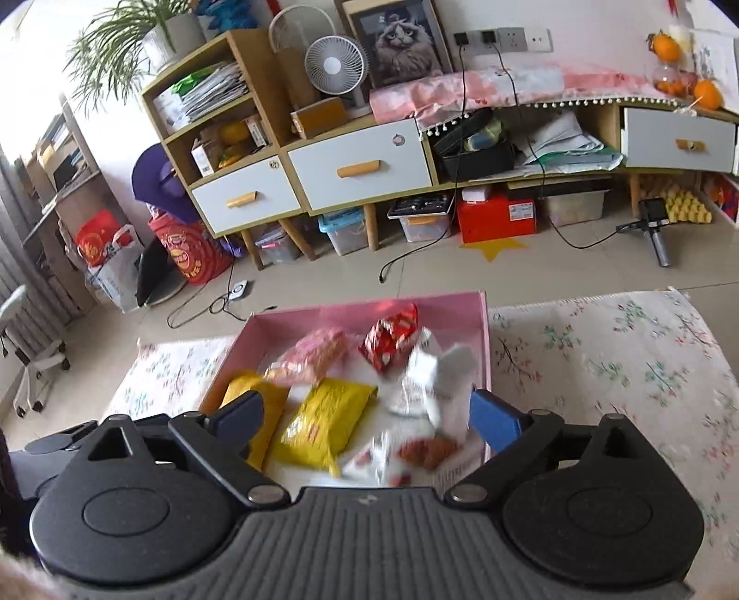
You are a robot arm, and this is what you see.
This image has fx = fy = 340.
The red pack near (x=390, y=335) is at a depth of 30.2 cm.
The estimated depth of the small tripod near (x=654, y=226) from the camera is 63.1 cm.
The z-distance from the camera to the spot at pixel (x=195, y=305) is 122.5 cm.
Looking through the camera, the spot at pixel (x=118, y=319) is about 144.9 cm away.
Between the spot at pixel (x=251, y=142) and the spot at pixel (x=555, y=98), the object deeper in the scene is the spot at pixel (x=251, y=142).
